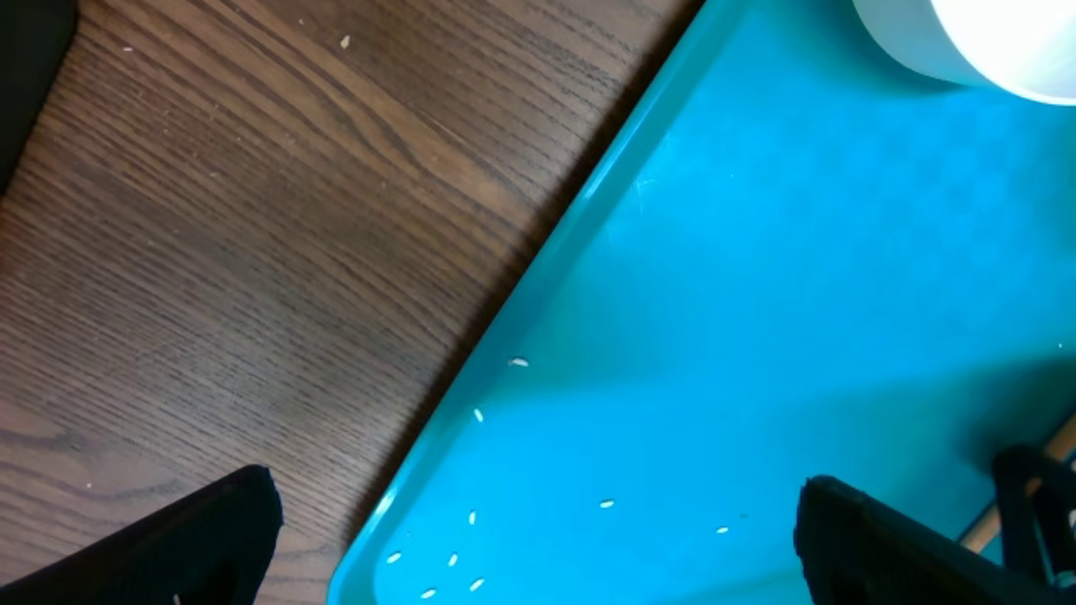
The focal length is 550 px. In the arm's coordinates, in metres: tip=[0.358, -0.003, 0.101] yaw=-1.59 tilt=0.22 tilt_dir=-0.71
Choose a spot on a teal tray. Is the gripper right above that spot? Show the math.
Teal tray: pixel (785, 318)
Going straight down, the gripper lands at: (495, 316)
Error right in the image ~ 0.112 m
Error up in the image ~ -0.005 m
Image right, in the arm's axes = (cos(yaw), sin(yaw)) = (cos(-1.59), sin(-1.59)) = (-0.019, -1.000)
Image up, in the arm's axes = (-sin(yaw), cos(yaw)) = (1.000, -0.019)
Move = error right * image right + error up * image up = 0.112 * (-0.019, -1.000) + (-0.005) * (1.000, -0.019) = (-0.007, -0.112) m
Target = tip + move = (0.358, -0.003) + (-0.007, -0.112) = (0.351, -0.115) m
Length of the move = sqrt((-0.007)**2 + (-0.112)**2) = 0.112 m
Lined up (within 0.02 m)? 0.112 >= 0.02, so no
